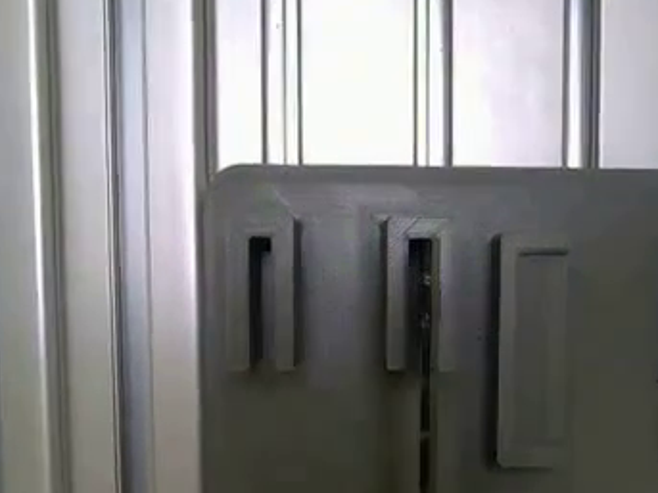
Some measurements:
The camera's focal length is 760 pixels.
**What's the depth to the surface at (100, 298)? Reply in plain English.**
Close to 20.0cm.

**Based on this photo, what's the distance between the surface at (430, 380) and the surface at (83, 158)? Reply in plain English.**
That's roughly 10.6cm.

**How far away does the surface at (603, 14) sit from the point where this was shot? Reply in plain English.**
I'd say 20.4cm.

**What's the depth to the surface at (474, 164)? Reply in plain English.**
Around 20.1cm.

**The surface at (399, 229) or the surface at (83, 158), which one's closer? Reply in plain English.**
The nearer one is the surface at (399, 229).

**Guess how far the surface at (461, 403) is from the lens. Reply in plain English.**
Around 19.1cm.

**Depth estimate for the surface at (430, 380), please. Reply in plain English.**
Roughly 18.9cm.

